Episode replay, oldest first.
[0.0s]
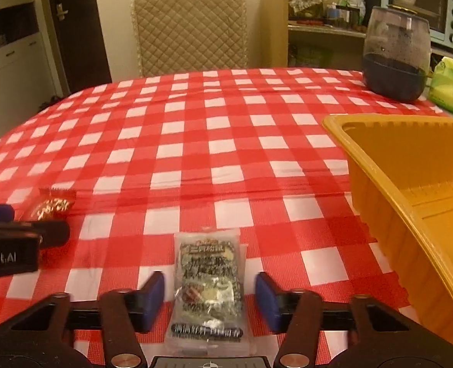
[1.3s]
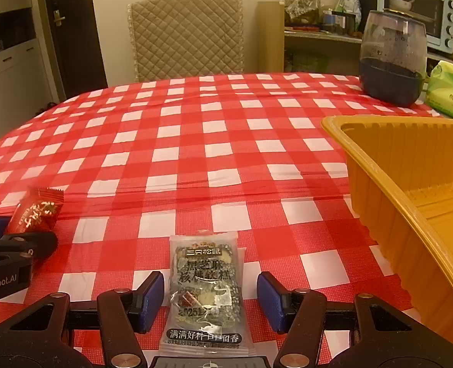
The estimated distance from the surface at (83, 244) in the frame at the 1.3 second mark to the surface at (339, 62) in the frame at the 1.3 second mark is 137.8 cm.
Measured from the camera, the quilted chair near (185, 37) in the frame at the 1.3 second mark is 97.1 cm away.
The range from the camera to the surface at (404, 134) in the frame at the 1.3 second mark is 20.9 cm.
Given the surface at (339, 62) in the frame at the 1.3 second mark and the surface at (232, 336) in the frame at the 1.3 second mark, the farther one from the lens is the surface at (339, 62) in the frame at the 1.3 second mark.
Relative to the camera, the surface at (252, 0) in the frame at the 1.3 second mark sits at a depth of 107.1 cm.
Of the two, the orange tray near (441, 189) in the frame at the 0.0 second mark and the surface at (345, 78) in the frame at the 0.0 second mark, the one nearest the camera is the orange tray near (441, 189) in the frame at the 0.0 second mark.
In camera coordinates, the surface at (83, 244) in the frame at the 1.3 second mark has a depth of 19.2 cm.
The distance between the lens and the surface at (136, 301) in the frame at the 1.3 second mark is 9.1 cm.
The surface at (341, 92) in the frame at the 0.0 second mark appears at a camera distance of 42.3 cm.
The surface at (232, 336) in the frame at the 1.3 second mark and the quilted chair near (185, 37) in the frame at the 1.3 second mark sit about 106.8 cm from each other.
